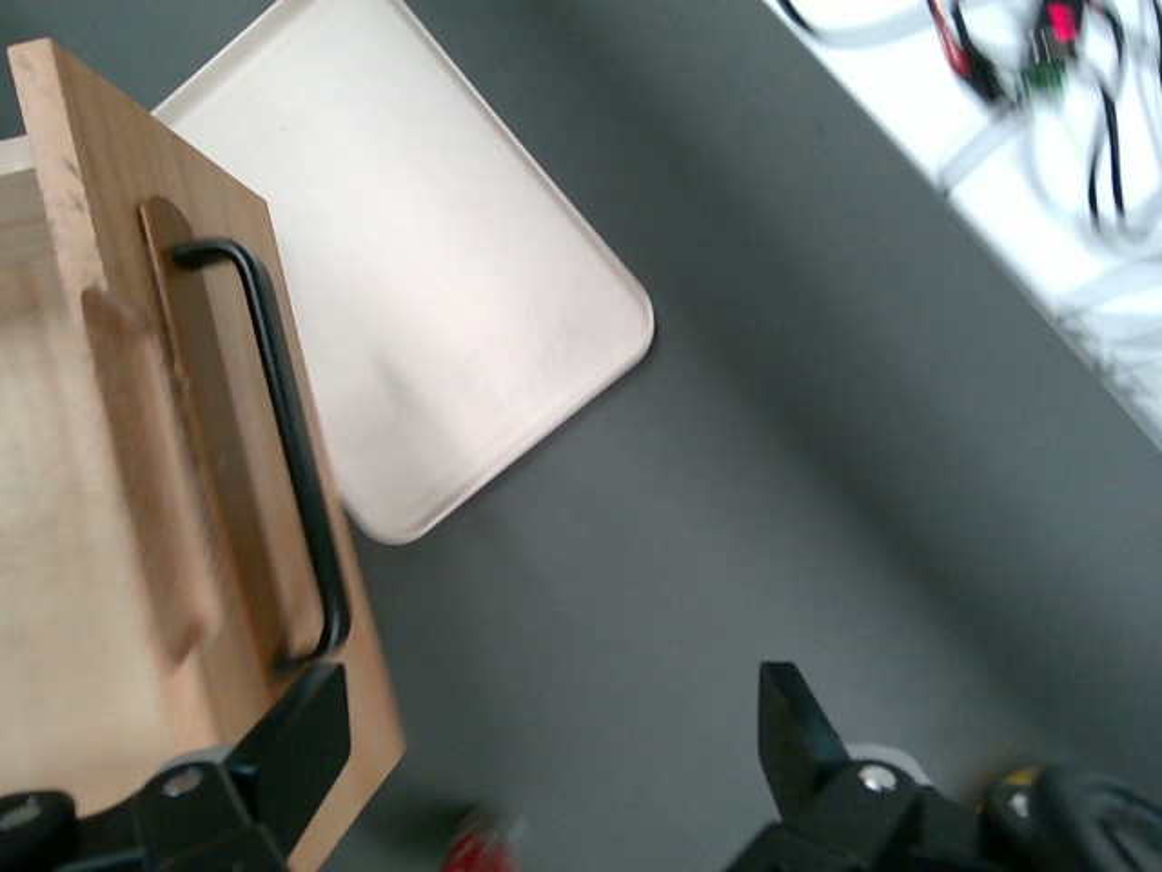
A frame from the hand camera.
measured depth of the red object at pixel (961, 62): 0.497 m
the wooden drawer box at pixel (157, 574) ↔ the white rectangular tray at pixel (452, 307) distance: 0.376 m
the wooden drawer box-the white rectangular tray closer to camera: the wooden drawer box
